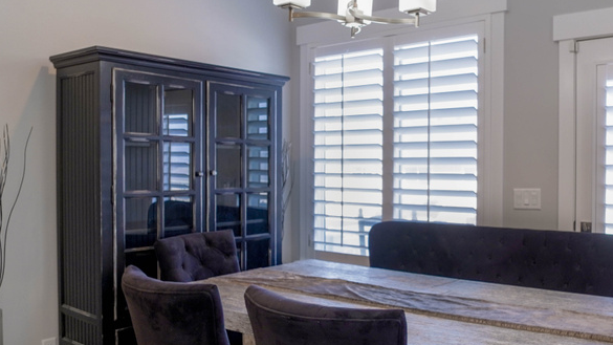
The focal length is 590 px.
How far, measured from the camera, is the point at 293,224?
433 cm

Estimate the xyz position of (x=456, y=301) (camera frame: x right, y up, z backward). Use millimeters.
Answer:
(571, -490, -2184)

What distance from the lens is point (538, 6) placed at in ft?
10.2

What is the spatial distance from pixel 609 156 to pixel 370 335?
2078mm

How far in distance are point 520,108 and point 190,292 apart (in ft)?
7.19

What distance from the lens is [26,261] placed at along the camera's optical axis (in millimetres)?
3164

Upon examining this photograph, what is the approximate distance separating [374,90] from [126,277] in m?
2.29

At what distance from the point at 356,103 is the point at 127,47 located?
142 centimetres

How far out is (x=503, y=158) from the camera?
10.6 feet

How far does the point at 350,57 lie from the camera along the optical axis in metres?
3.96

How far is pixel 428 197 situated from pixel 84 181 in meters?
1.89

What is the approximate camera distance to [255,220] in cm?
361

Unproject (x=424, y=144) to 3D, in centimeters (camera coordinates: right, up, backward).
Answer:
(73, 17, -354)

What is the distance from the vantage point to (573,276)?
2.70 metres

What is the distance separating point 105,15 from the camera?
3.44 m

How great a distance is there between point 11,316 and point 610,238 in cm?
295

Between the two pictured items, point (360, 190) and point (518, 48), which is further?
point (360, 190)

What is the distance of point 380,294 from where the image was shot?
234 cm

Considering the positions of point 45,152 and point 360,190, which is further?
point 360,190

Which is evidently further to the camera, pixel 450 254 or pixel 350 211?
pixel 350 211

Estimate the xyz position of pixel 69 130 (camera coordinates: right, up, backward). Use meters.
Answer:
(-1.18, 0.21, -3.15)
